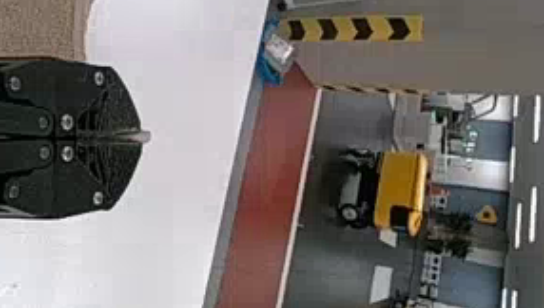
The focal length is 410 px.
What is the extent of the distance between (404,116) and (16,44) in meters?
6.833

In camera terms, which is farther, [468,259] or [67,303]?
[468,259]

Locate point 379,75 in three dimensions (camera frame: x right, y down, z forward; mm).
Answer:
(679, -499, 2576)

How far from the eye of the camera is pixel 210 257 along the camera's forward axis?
44.1cm

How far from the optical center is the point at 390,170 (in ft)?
12.808

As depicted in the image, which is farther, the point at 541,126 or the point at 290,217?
the point at 541,126

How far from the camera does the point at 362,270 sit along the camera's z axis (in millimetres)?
5349

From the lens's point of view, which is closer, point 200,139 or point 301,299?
point 200,139

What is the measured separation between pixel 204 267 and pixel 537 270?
9842 millimetres

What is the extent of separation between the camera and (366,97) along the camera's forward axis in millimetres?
4695

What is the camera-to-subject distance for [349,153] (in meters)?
4.174

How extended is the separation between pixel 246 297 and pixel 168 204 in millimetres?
2173

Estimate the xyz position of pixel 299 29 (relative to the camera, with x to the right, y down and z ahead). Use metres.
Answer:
(0.155, -0.700, 2.286)

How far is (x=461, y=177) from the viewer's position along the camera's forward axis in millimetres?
13367

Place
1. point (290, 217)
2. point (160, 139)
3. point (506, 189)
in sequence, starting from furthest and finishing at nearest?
1. point (506, 189)
2. point (290, 217)
3. point (160, 139)

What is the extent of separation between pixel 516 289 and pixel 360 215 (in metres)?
9.157

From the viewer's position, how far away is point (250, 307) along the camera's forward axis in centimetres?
245.2

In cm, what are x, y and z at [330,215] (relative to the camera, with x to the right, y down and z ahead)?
(53.3, 56.3, 380.4)

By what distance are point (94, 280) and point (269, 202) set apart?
2252 mm

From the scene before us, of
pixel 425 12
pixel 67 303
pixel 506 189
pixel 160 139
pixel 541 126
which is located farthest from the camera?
pixel 506 189

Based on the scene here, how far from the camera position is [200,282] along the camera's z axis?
430mm

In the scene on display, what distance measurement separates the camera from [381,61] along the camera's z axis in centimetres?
238.3

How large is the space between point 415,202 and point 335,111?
1.090 metres
